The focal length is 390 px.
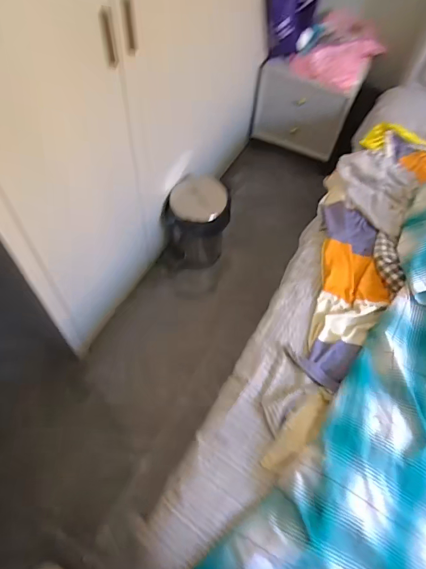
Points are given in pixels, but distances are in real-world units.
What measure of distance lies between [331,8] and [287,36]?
377mm

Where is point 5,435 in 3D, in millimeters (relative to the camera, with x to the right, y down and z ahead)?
(-643, 469, 1222)

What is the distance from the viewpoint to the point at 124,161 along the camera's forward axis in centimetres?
110.3

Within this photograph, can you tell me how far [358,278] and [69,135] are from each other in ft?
2.747

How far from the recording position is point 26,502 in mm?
1181

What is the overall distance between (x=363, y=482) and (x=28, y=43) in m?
1.143

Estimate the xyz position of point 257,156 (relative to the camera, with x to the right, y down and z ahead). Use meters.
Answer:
(0.224, -0.640, 1.965)

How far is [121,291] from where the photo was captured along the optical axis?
55.98 inches

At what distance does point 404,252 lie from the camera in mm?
1079

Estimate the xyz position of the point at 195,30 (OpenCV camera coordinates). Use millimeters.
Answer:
(-63, -932, 1444)

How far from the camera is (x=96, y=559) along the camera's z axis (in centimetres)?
121.8

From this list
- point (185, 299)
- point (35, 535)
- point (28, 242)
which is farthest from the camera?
point (185, 299)

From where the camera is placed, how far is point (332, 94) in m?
1.570

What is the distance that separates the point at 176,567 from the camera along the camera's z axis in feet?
2.451

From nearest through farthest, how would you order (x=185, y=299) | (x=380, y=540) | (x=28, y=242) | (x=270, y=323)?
(x=380, y=540), (x=28, y=242), (x=270, y=323), (x=185, y=299)

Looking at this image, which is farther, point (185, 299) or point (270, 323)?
point (185, 299)

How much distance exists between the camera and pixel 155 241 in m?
1.498

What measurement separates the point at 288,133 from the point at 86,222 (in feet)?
3.639

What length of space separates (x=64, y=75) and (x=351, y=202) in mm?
859

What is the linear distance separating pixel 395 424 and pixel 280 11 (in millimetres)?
1425

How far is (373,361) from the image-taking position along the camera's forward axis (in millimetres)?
945

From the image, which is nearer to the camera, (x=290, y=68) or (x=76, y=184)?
(x=76, y=184)

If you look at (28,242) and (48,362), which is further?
(48,362)
